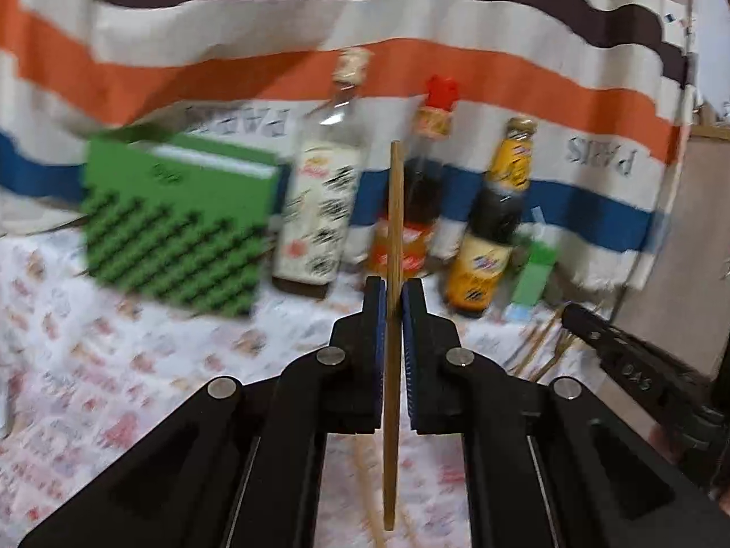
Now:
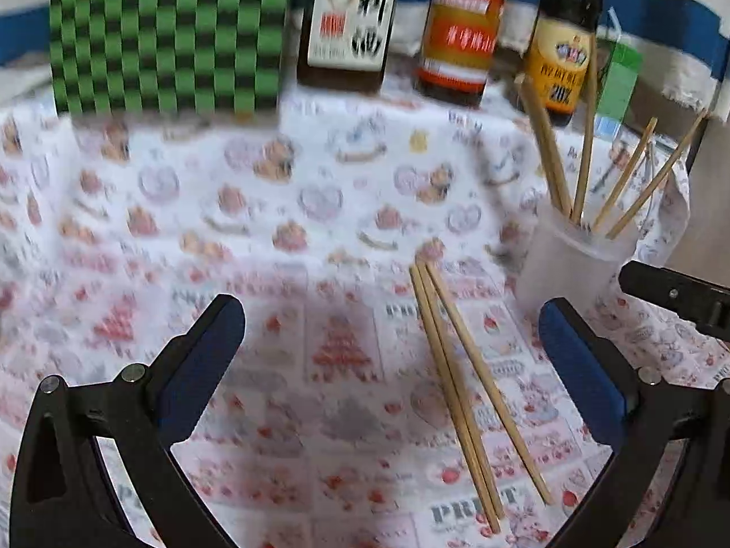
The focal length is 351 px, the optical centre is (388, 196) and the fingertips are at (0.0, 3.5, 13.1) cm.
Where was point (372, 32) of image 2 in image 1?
[325, 259]
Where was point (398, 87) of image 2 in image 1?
[348, 285]
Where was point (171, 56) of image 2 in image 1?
[178, 269]
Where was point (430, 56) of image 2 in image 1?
[370, 268]
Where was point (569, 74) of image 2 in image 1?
[484, 280]
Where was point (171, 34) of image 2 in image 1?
[179, 255]
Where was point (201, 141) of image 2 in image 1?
[196, 323]
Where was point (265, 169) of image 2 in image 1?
[241, 348]
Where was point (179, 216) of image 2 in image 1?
[173, 366]
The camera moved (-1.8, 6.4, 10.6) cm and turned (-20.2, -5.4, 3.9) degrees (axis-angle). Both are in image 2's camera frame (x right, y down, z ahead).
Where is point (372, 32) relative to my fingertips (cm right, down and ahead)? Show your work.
Match in image 1: (325, 259)
Lens distortion: too large to triangulate
Depth by eye ≈ 24.3 cm
Right of the camera ≈ -1.2 cm
Down from the camera ≈ -12.3 cm
Offset = (right, down, depth) − fingertips = (-1.2, -12.3, 24.3) − (0.0, 3.5, 13.1) = (-1.2, -15.8, 11.2) cm
Between the fingers? no
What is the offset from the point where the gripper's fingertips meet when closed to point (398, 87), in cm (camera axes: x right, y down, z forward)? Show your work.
Match in image 1: (348, 285)
Lens distortion: too large to triangulate
Depth by eye ≈ 30.5 cm
Right of the camera ≈ 0.9 cm
Down from the camera ≈ -9.9 cm
Offset = (right, down, depth) − fingertips = (0.9, -9.9, 30.5) − (0.0, 3.5, 13.1) = (0.9, -13.4, 17.4) cm
Between the fingers? no
